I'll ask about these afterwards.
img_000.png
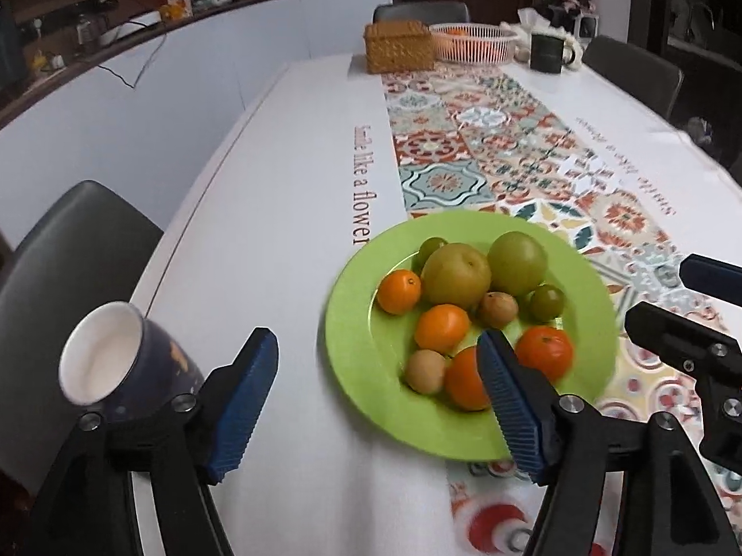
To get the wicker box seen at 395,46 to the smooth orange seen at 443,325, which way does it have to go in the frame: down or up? down
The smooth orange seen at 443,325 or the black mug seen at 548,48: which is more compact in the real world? smooth orange
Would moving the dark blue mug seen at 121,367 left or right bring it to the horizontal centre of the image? right
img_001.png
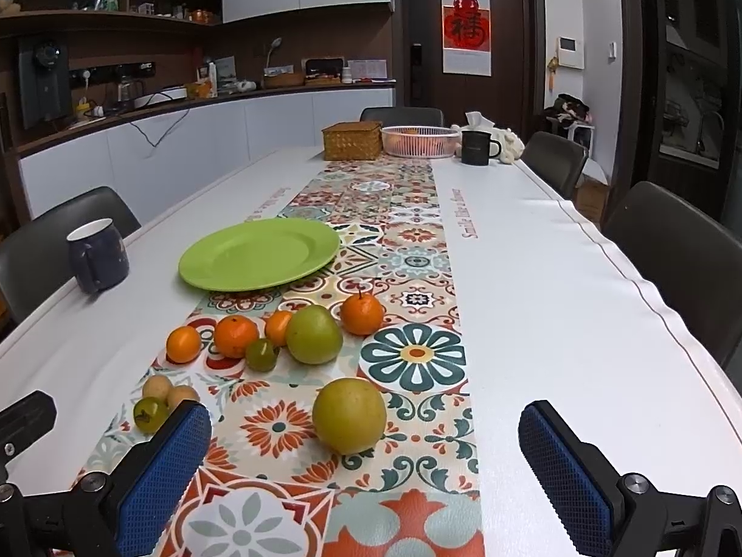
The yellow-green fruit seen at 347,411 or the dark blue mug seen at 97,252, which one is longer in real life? dark blue mug
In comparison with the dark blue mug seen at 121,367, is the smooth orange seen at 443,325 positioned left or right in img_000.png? right
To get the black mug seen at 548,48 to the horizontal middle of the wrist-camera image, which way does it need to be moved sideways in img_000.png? left
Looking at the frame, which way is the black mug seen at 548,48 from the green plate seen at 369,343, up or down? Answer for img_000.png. up
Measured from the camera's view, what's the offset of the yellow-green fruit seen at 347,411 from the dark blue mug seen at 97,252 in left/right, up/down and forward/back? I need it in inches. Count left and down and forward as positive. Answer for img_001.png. -13.9, 4.9, -7.7
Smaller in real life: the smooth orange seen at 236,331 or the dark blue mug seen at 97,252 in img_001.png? smooth orange
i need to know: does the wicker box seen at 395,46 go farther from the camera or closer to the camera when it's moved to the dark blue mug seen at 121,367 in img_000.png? closer
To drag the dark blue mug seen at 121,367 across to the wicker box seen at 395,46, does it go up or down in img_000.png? up
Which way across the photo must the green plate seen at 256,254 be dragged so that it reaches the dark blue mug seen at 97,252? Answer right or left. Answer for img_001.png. left
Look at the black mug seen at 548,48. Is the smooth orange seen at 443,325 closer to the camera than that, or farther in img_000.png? closer
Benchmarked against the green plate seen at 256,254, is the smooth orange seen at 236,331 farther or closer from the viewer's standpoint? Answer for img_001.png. closer
